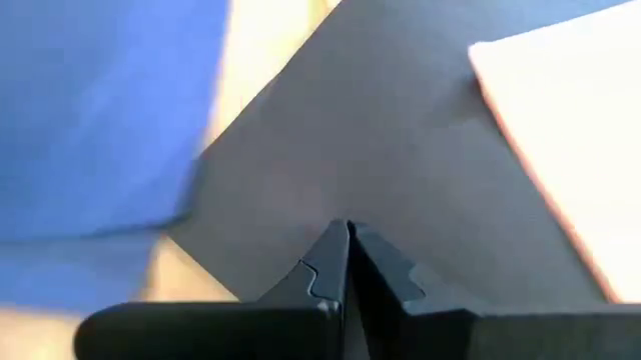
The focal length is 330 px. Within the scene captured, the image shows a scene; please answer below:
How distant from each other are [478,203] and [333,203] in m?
0.050

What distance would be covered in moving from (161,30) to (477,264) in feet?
0.515

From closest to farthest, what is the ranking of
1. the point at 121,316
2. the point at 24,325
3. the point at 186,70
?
the point at 121,316
the point at 24,325
the point at 186,70

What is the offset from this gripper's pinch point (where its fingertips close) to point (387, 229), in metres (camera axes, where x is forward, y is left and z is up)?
(0.003, -0.012, 0.002)

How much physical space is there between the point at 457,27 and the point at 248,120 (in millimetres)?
88

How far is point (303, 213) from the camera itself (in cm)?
11.4

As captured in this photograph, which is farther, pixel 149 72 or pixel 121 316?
pixel 149 72

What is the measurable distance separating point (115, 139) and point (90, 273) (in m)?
0.050

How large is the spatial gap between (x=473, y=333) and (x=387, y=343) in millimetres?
34

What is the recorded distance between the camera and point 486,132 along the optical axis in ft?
0.382

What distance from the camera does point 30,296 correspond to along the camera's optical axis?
106mm

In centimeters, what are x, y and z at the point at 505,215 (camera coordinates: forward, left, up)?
(10.9, -6.2, -1.2)

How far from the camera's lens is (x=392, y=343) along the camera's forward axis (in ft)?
0.215

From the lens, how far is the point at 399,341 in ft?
0.202

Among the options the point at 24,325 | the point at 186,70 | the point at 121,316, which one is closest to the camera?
the point at 121,316

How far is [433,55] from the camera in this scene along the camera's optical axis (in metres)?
0.124

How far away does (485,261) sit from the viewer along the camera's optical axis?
0.107 m

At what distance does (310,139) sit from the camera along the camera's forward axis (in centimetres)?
12.1

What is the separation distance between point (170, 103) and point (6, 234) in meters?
0.075

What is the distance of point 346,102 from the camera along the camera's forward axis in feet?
0.404

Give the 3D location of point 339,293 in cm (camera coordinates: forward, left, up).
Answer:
(6.0, -0.3, -2.1)

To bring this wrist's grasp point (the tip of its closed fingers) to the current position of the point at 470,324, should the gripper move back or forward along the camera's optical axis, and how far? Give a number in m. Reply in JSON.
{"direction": "back", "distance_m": 0.070}

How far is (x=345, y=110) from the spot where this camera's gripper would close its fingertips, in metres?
0.047

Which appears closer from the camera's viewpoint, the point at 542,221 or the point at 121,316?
the point at 121,316

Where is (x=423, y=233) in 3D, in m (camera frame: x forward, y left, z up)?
(0.111, -0.035, -0.018)

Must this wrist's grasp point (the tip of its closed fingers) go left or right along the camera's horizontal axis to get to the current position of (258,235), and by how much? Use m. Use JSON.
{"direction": "left", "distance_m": 0.032}
